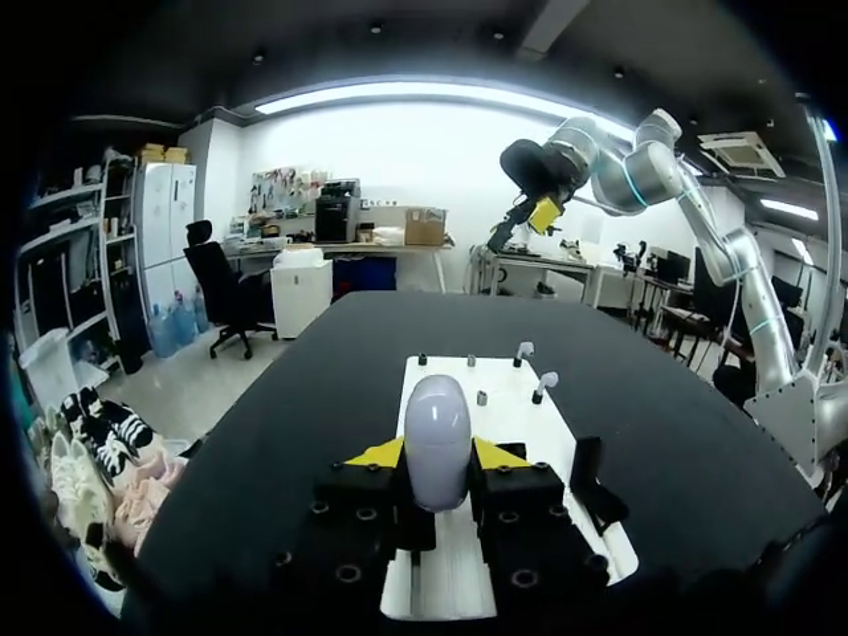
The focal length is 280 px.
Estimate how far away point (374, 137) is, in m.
2.527
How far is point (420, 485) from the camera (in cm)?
9.2
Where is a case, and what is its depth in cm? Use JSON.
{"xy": [437, 439], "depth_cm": 8.8}
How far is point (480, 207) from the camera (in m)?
2.843
